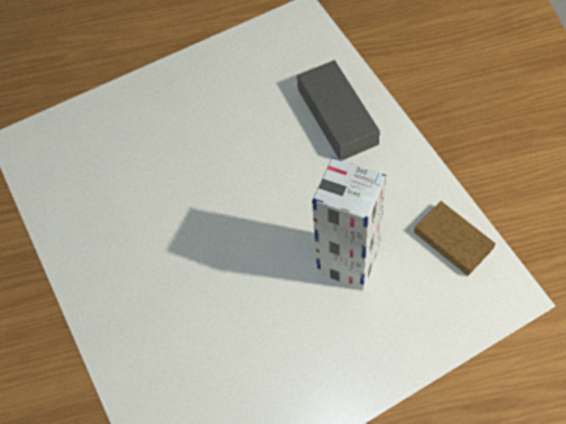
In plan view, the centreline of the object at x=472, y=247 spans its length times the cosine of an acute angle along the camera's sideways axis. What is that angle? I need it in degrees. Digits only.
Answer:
46
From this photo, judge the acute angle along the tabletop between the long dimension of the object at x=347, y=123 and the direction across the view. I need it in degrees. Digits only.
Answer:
65
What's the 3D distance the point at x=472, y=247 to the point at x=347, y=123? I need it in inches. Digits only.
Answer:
6.7
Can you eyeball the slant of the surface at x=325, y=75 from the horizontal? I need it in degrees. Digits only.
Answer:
0
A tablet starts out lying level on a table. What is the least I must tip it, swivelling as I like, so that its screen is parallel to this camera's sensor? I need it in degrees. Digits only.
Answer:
28
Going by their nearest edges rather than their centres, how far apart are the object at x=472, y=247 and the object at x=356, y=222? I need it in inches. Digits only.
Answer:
1.5
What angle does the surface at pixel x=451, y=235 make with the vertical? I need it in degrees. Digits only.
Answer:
90
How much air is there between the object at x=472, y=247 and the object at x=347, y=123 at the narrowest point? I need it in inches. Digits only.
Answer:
3.5
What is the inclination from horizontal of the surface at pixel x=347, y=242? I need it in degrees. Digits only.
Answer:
90
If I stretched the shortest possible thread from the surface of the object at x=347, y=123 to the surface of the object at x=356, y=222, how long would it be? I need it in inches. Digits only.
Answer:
3.2
